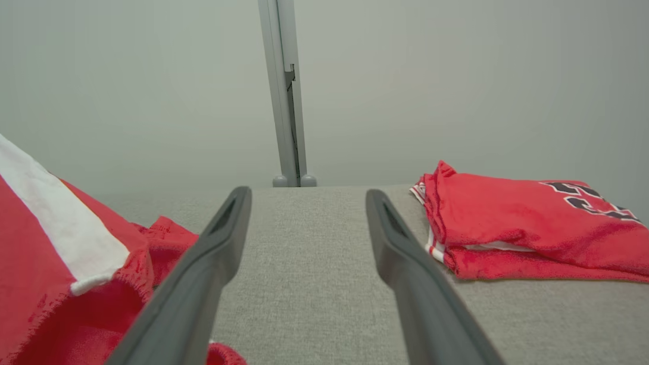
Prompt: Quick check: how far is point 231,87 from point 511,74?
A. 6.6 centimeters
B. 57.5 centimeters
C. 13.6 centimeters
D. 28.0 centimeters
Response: B.

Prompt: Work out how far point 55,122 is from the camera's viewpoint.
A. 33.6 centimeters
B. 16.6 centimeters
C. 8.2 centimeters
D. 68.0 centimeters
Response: D.

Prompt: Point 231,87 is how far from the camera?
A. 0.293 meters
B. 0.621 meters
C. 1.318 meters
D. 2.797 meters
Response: B.

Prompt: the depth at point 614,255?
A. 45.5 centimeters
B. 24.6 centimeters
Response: B.

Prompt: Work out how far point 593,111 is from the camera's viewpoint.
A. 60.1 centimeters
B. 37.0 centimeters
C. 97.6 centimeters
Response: A.

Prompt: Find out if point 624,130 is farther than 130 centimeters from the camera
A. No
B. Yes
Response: A.

